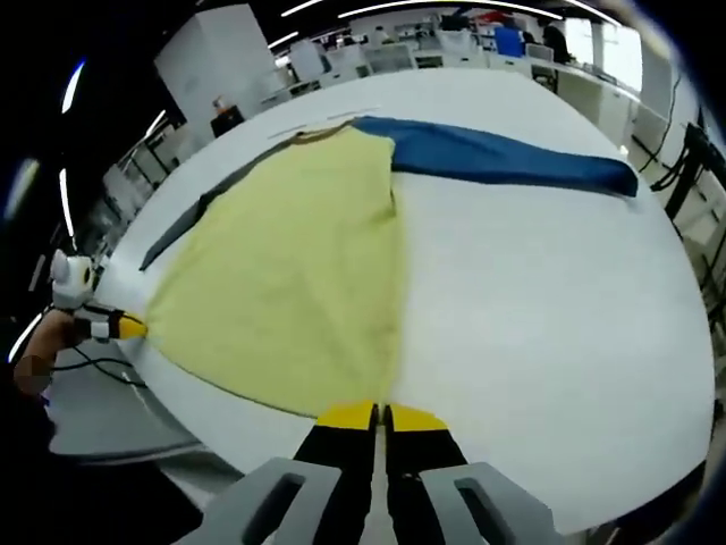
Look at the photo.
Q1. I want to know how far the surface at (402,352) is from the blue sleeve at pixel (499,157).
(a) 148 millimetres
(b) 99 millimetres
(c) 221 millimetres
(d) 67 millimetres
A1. (c) 221 millimetres

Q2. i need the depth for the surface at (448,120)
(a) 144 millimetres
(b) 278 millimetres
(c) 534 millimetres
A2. (b) 278 millimetres

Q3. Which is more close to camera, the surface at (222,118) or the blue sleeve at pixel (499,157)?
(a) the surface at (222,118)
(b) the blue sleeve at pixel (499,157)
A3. (b) the blue sleeve at pixel (499,157)

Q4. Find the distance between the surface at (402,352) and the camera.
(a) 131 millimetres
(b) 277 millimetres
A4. (a) 131 millimetres

